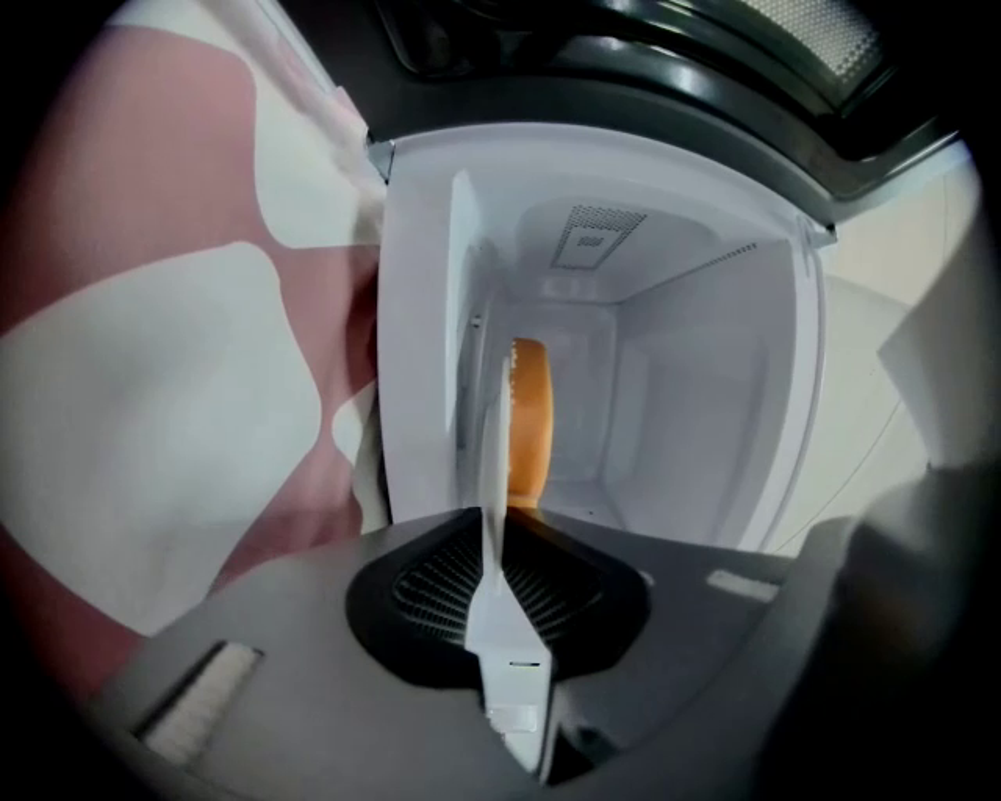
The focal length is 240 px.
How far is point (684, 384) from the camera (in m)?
0.17
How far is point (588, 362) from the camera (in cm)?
32.2
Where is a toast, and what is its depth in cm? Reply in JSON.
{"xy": [532, 415], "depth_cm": 11.2}
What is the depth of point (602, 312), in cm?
30.3
